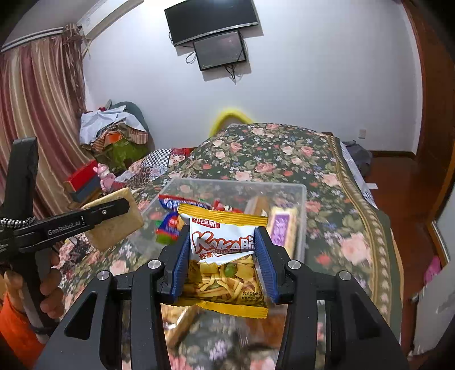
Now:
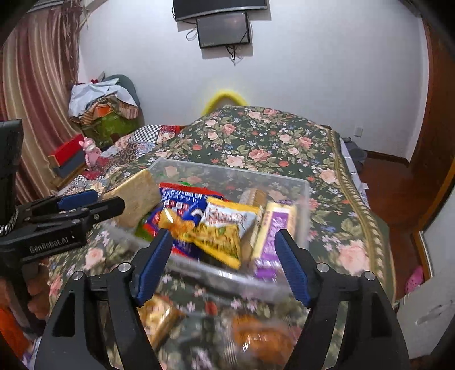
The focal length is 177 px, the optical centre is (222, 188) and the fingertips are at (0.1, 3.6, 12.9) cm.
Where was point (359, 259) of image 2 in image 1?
[360, 249]
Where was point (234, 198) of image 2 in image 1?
[243, 208]
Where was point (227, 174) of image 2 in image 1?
[236, 188]
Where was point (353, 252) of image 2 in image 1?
[354, 243]
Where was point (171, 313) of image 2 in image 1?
[189, 310]
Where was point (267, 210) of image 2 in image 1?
[271, 214]
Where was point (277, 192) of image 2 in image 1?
[282, 199]
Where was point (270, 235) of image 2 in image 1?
[273, 234]
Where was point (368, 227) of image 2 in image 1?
[368, 220]
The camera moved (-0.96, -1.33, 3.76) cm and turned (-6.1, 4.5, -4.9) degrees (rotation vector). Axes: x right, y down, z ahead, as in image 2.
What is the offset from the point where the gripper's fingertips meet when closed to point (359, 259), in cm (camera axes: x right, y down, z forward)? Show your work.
In image 1: (360, 249)
Lens distortion: too large to triangulate
Depth ≈ 17.6 cm
Right of the camera ≈ 19.1 cm
Down from the camera ≈ 9.8 cm
From the fingertips = (right, down, depth) - fingertips = (19.1, 9.8, 17.6) - (0.1, 3.6, 12.9) = (19.0, 6.2, 4.7) cm
If I closed now, would that point be between the fingertips? no
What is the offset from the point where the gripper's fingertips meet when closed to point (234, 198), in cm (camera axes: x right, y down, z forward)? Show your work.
In image 1: (243, 208)
Lens distortion: small
With the camera's turn undone = (243, 208) rotated by (6.1, -4.5, 4.9) degrees = (228, 190)
Disparity in y = 190 - 198 = -8 px, too small to triangulate
Depth ≈ 28.2 cm
Right of the camera = (x - centre x) * depth / focal length = (234 - 222) * 28.2 / 177 = 1.9 cm
Down from the camera = (y - centre y) * depth / focal length = (198 - 188) * 28.2 / 177 = 1.6 cm
From the fingertips = (right, down, depth) - fingertips = (1.9, 1.6, 28.2) - (0.1, 3.6, 12.9) = (1.8, -2.0, 15.3) cm
If I closed now, would that point be between the fingertips? no
